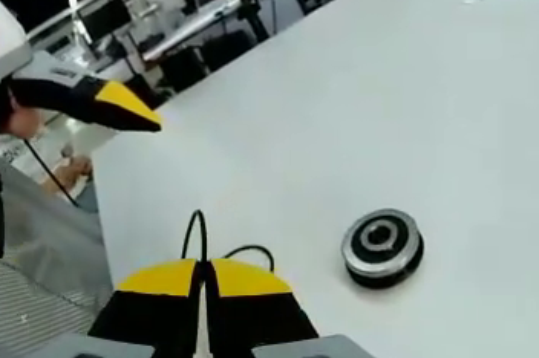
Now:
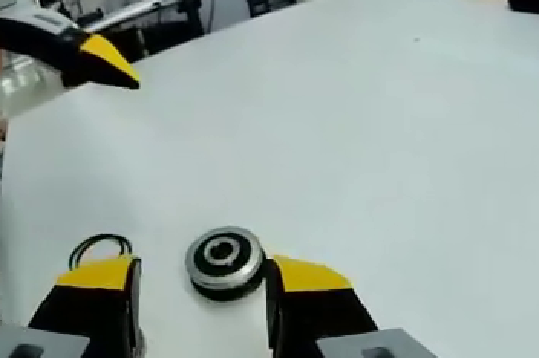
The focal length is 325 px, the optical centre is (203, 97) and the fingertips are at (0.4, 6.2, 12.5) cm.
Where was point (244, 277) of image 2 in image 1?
[404, 261]
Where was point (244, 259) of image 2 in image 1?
[402, 242]
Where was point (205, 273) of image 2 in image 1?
[365, 260]
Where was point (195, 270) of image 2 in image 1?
[353, 258]
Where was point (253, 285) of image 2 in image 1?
[410, 269]
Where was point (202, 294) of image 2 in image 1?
[360, 283]
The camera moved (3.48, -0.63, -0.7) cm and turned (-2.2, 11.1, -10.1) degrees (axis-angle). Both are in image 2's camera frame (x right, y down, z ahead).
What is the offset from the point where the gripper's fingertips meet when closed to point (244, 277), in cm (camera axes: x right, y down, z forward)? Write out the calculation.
Match in image 1: (404, 261)
Lens distortion: too large to triangulate
Depth ≈ 14.2 cm
Right of the camera ≈ 2.0 cm
Down from the camera ≈ 8.9 cm
Offset = (right, down, depth) − fingertips = (2.0, 8.9, 14.2) − (0.4, 6.2, 12.5) = (1.6, 2.7, 1.7) cm
Between the fingers? no
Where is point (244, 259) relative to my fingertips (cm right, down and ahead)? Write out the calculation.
Match in image 1: (402, 242)
Lens distortion: too large to triangulate
Depth ≈ 15.0 cm
Right of the camera ≈ 2.1 cm
Down from the camera ≈ 8.2 cm
Offset = (right, down, depth) − fingertips = (2.1, 8.2, 15.0) − (0.4, 6.2, 12.5) = (1.7, 2.0, 2.5) cm
Between the fingers? no
